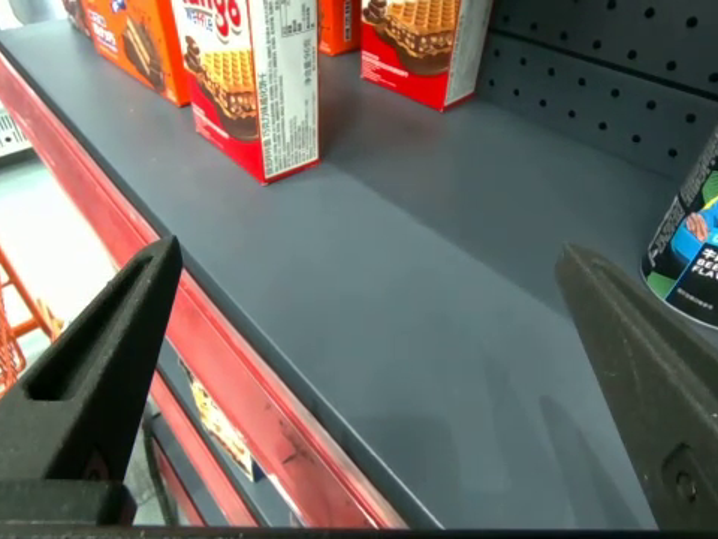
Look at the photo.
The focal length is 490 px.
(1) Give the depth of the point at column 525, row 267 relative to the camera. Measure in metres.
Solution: 0.28m
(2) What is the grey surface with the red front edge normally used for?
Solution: It is normally used for holding and displaying goods in a store.
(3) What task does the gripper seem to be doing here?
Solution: It seems to be picking up or placing packaged goods on a store shelf.
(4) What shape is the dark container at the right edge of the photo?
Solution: It is a cylinder.
